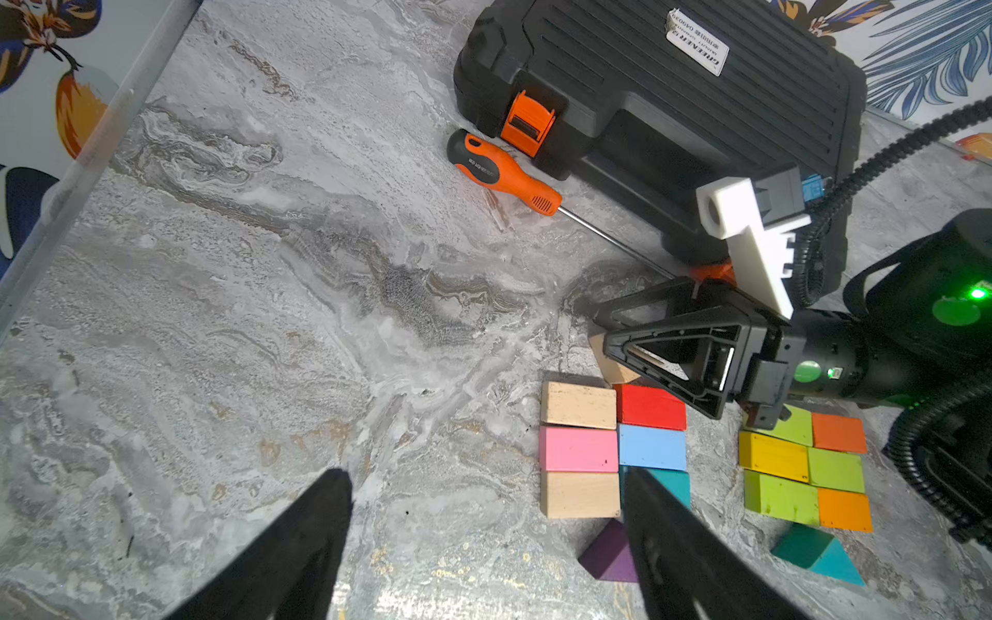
how do i move the hand so it points straight at the orange-handled screwdriver located at (487,164), left/right and up/down
A. left 0.001 m / down 0.046 m
B. left 0.001 m / up 0.046 m
-> B
Relative to the gripper, how far over to the left or right is the rectangle located at (570,448)?
A. left 0.063 m
B. right 0.063 m
-> B
Would moving the gripper 0.3 m in its pointing direction leave it still before the rectangle located at (570,448)?
A. No
B. Yes
-> A
